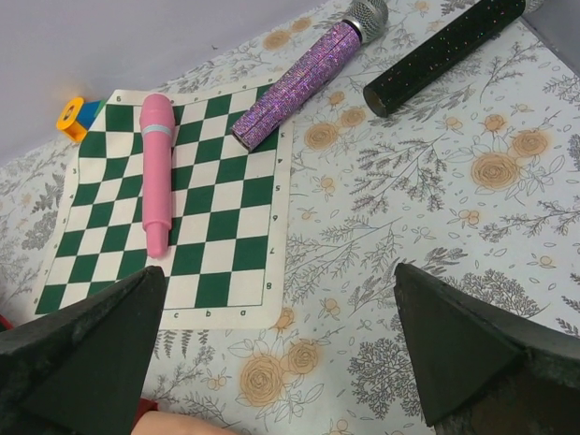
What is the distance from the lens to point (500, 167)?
37.1 centimetres

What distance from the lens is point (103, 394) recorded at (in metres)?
0.099

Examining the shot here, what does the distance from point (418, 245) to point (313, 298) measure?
0.105 meters

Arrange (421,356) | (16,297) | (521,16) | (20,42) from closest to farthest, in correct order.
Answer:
1. (421,356)
2. (521,16)
3. (16,297)
4. (20,42)

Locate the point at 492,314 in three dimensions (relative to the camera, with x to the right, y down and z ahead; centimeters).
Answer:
(4.9, 2.3, 9.7)

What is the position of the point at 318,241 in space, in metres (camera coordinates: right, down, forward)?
(0.028, 0.024, 0.395)

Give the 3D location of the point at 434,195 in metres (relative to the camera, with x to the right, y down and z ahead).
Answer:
(0.134, -0.020, 0.378)

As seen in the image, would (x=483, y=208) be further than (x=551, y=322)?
Yes

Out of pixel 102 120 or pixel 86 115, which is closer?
pixel 102 120

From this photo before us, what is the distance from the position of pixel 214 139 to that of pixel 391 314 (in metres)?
0.309

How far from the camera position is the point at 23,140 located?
65.4 cm

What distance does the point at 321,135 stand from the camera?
459 mm

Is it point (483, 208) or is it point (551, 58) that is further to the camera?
point (551, 58)

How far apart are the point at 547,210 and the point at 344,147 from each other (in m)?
0.199

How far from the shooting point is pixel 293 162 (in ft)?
1.488

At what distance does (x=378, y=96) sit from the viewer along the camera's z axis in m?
0.416

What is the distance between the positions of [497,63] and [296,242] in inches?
11.12

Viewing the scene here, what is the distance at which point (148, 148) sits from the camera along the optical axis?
0.497m

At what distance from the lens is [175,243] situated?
0.452 m

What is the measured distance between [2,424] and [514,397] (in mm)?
89

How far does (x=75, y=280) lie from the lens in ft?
1.570

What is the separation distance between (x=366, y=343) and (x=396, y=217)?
0.393 ft

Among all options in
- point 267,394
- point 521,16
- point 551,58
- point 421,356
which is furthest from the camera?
point 521,16
